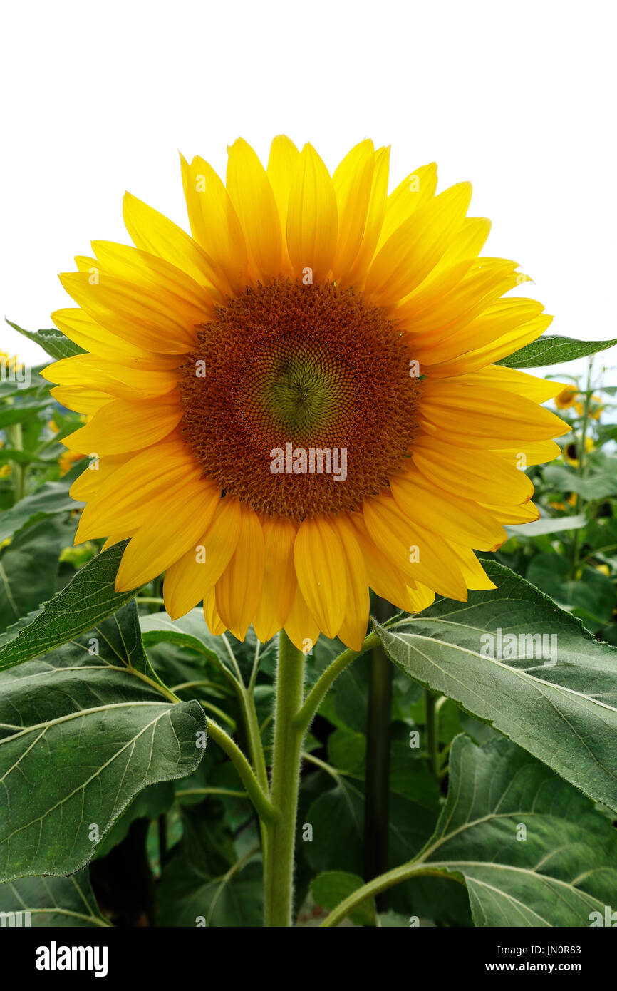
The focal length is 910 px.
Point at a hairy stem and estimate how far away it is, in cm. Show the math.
Location: (284, 785)
Endpoints: (278, 924), (286, 634)
Span in pixels = √((286 − 278)² + (924 − 634)²) = 290 px
Real span ≈ 12.8 cm
Depth = focal length × real span / span in pixels = 910 × 12.8 / 290 = 40.2 cm
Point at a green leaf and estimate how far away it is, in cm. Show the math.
Location: (205, 640)
Endpoints: (140, 620), (268, 656)
Span in pixels = √((268 − 140)² + (656 − 620)²) = 133 px
Real span ≈ 7.1 cm
Depth = focal length × real span / span in pixels = 910 × 7.1 / 133 = 48.6 cm
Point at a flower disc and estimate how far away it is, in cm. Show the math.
Location: (300, 398)
Endpoints: (203, 326), (395, 470)
Span in pixels = √((395 − 203)² + (470 − 326)²) = 240 px
Real span ≈ 10.2 cm
Depth = focal length × real span / span in pixels = 910 × 10.2 / 240 = 38.7 cm
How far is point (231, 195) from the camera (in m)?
0.342
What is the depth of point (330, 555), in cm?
37.2
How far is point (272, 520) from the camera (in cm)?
38.4
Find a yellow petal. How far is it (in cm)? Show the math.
Location: (254, 209)
Endpoints: (238, 139), (271, 274)
Span in pixels = √((271 − 238)² + (274 − 139)²) = 139 px
Real span ≈ 5.3 cm
Depth = focal length × real span / span in pixels = 910 × 5.3 / 139 = 34.7 cm
